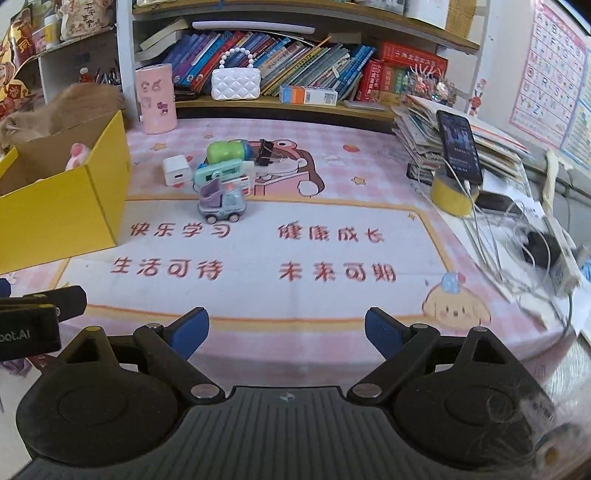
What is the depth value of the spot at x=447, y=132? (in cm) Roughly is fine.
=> ~41cm
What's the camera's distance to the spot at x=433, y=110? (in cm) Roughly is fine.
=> ~45cm
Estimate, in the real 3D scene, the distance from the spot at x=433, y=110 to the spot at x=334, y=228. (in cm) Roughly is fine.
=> ~36cm
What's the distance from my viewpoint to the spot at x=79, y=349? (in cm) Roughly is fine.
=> ~6cm
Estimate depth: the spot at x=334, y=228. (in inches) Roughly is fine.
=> ~14in
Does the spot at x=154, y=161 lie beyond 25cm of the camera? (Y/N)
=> Y
